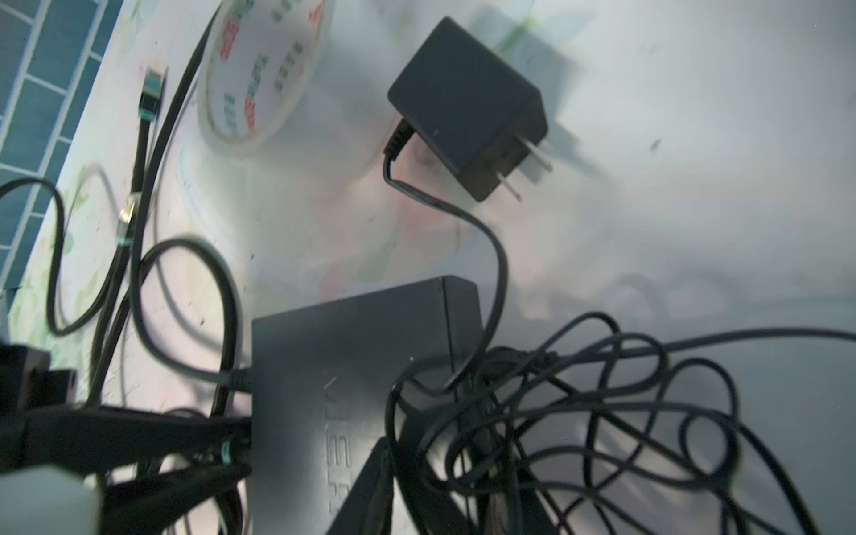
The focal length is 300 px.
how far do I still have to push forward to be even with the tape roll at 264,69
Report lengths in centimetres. Estimated 13.5 cm.
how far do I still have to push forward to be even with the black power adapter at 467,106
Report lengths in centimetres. Estimated 5.0 cm.
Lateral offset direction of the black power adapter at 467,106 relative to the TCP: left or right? I'd say right.
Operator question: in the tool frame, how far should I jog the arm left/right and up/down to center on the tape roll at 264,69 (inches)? To center the tape roll at 264,69 on the tool axis, the gripper moves 3.6 in left and 4.3 in up.
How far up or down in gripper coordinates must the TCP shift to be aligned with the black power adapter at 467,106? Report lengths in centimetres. The gripper's vertical error to the black power adapter at 467,106, expressed in its own frame, is 9.1 cm up.
